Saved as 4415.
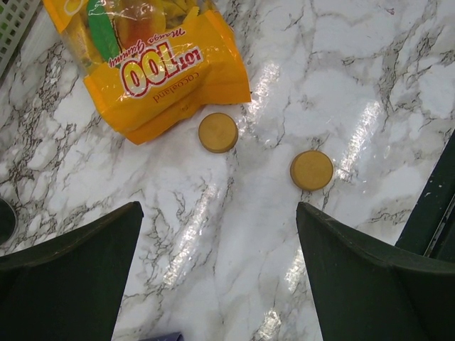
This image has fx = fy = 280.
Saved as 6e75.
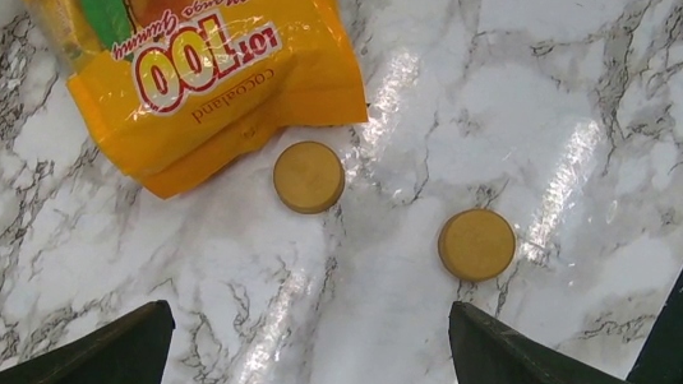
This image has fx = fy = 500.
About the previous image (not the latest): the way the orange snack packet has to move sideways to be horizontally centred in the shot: right.
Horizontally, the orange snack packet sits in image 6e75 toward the left.
